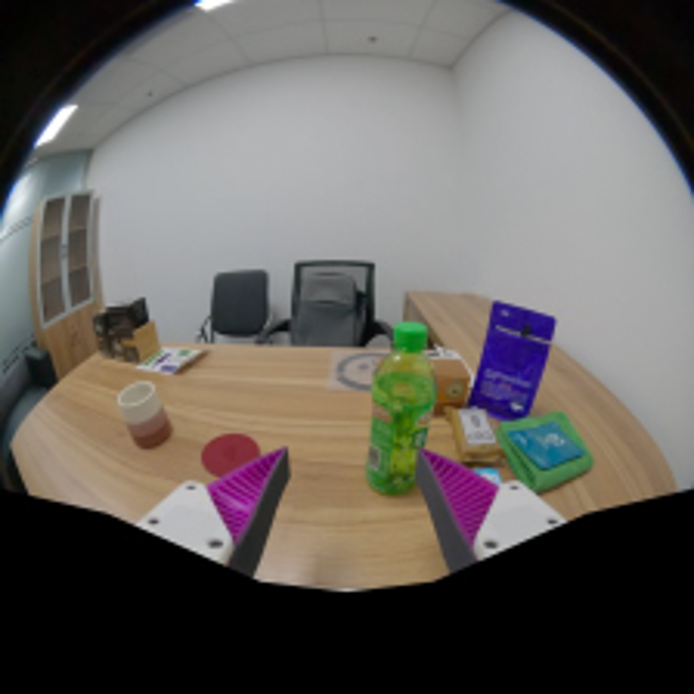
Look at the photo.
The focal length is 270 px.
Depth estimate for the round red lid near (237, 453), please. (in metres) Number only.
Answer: 0.337
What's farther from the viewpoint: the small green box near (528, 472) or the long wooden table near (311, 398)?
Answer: long wooden table
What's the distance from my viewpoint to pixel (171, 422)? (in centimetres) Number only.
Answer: 38.2
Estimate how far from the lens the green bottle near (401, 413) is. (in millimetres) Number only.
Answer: 238
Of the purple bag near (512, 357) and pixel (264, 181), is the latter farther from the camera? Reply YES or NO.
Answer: YES
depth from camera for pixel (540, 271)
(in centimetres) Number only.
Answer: 83.4
